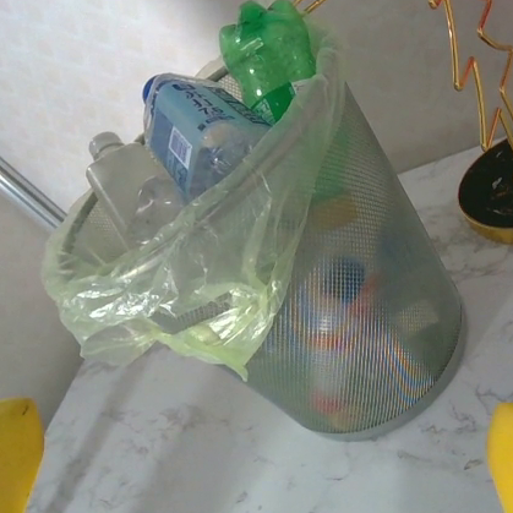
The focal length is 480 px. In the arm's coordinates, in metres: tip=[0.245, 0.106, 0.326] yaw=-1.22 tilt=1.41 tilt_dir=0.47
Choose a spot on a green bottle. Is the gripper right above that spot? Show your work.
Green bottle: at (266, 49)
Going straight down, the gripper lands: below the picture
Gap right in the picture ≈ 0.000 m
Gap up in the picture ≈ 0.273 m
Picture right, in the arm's axes = (cos(yaw), sin(yaw)) = (cos(-1.22), sin(-1.22)) = (0.344, -0.939)
Picture up, in the arm's axes = (-sin(yaw), cos(yaw)) = (0.939, 0.344)
Move = gap right × picture right + gap up × picture up = 0.000 × (0.344, -0.939) + 0.273 × (0.939, 0.344) = (0.256, 0.094) m
Target = tip + move = (0.245, 0.106) + (0.256, 0.094) = (0.501, 0.200) m
Length of the move = √(0.256² + 0.094²) = 0.273 m
Lined up (within 0.02 m)? 0.273 ≥ 0.02, so no
